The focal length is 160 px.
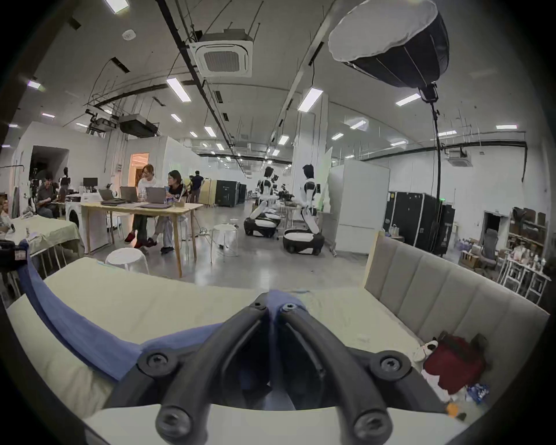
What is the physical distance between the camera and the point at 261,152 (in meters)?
7.971

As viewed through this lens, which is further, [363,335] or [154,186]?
[154,186]

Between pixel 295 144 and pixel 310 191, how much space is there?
3725 mm

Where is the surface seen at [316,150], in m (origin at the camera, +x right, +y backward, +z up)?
(1.333, -5.363, 2.530)

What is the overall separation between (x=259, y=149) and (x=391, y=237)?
733.7 centimetres

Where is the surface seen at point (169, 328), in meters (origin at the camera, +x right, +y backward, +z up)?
(-0.395, -0.431, -0.387)

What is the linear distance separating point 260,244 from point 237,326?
3.051 metres

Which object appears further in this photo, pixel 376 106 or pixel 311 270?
pixel 376 106

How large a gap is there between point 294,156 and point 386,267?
5.501m

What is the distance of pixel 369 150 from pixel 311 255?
7.012 m

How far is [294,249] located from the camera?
8.989 feet

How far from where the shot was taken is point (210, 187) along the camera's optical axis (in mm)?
7185

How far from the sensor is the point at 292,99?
523.3 centimetres

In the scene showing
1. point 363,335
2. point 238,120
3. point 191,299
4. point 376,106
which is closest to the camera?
point 363,335

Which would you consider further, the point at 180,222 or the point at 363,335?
the point at 180,222

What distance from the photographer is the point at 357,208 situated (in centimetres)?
274.0

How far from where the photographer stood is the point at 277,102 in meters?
5.466

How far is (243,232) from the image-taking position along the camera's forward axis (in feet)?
12.343

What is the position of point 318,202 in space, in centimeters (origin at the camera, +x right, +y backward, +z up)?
(82.0, -323.3, 41.3)

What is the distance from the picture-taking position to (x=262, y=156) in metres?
7.947

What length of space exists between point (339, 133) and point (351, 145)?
0.955 metres

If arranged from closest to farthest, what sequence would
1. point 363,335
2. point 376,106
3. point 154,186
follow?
1. point 363,335
2. point 154,186
3. point 376,106

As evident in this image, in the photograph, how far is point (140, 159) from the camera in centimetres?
502.2
